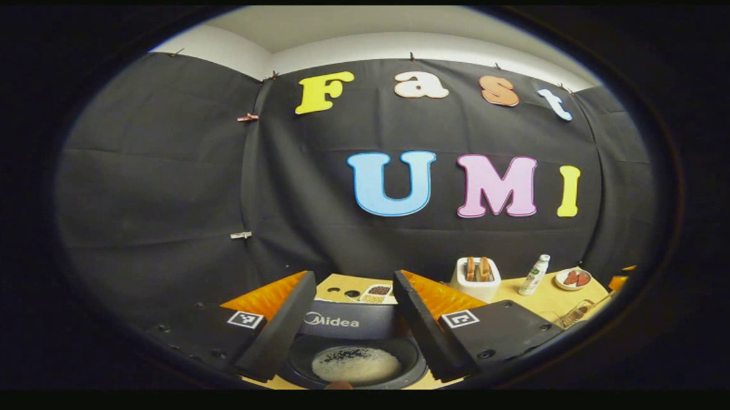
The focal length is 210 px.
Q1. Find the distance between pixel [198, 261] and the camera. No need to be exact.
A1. approximately 637mm

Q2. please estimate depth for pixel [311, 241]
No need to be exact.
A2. approximately 939mm

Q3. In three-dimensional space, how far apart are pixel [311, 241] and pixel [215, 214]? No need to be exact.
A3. approximately 499mm

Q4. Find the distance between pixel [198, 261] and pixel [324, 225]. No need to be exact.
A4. approximately 642mm

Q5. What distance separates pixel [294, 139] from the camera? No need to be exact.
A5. approximately 862mm

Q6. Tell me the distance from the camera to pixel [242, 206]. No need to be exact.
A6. approximately 893mm

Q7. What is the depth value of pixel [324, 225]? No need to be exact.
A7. approximately 898mm

